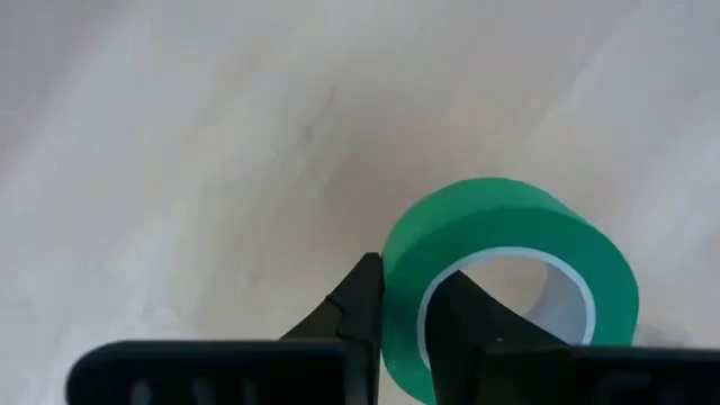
The distance from the camera to the spot at (523, 246) is 3.4 inches.
From the viewpoint of this photo, the spot at (510, 114) is 5.1 inches away.
The vector from the spot at (408, 380) to the green tape roll seen at (509, 280) has a length of 2.7 inches.
The green tape roll seen at (509, 280) sits 5.6 inches from the camera.
